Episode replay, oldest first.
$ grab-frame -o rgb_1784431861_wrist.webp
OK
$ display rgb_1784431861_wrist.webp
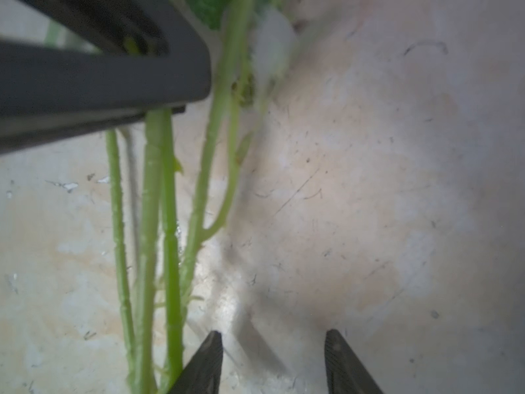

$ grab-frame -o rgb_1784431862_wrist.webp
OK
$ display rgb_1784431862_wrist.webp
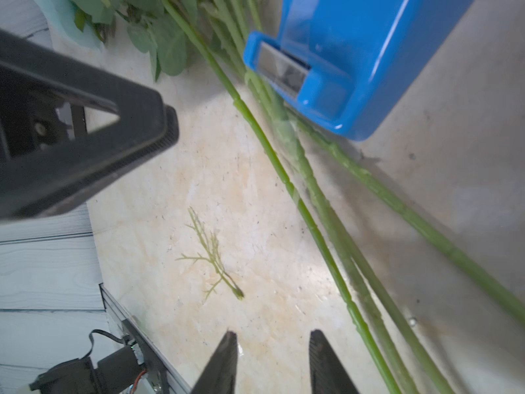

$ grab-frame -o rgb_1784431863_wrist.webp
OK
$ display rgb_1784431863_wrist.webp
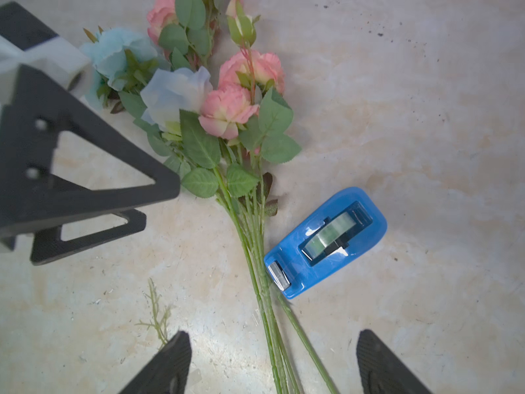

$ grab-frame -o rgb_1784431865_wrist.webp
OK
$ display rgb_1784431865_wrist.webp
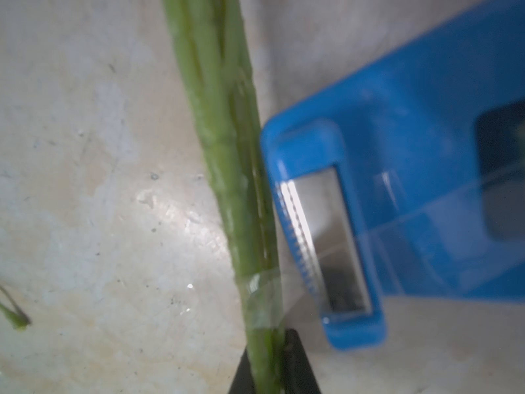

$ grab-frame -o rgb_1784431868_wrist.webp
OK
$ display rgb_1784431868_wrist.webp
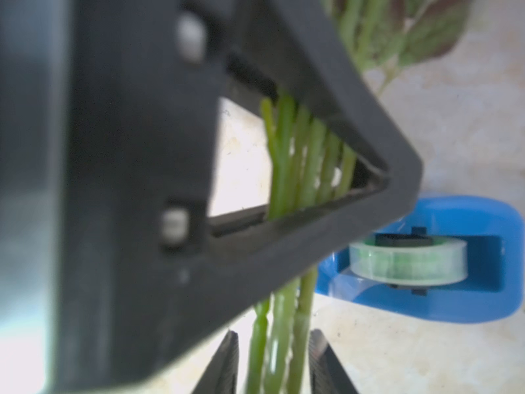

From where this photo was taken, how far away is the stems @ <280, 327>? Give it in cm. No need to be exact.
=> The depth is 6 cm.
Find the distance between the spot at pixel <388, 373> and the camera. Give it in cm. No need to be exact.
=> Somewhere near 14 cm.
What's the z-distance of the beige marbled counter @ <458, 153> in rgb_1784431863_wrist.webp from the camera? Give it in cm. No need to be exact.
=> The camera is 22 cm from the beige marbled counter @ <458, 153> in rgb_1784431863_wrist.webp.
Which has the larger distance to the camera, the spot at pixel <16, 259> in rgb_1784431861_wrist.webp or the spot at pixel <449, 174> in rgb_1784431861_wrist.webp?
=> I'd go with the spot at pixel <16, 259> in rgb_1784431861_wrist.webp.
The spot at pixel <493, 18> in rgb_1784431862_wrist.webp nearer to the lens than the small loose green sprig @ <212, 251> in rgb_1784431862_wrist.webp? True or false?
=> true
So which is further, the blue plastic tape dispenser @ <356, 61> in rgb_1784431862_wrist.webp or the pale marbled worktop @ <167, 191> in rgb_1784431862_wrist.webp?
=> The pale marbled worktop, I'd say.
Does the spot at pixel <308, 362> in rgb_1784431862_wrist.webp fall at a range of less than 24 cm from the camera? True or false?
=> true
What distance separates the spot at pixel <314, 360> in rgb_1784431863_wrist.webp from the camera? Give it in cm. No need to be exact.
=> Around 22 cm.
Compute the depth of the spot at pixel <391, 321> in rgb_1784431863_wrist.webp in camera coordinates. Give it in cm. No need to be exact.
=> 21 cm or so.
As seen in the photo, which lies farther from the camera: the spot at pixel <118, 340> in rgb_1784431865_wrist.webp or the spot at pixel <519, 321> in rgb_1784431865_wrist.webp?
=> The farther one is the spot at pixel <118, 340> in rgb_1784431865_wrist.webp.
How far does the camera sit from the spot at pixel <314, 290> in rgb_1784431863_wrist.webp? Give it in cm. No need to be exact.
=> Approximately 23 cm.
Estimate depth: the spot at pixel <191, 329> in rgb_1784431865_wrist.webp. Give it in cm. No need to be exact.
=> 10 cm or so.
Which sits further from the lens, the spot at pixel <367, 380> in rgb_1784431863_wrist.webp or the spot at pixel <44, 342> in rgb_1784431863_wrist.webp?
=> The more distant is the spot at pixel <44, 342> in rgb_1784431863_wrist.webp.
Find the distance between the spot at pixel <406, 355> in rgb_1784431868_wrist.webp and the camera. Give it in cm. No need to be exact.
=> About 14 cm from the camera.
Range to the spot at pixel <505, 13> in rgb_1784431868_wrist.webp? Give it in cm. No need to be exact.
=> The depth is 12 cm.
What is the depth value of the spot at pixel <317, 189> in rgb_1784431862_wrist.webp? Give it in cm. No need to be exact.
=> It's 11 cm away.
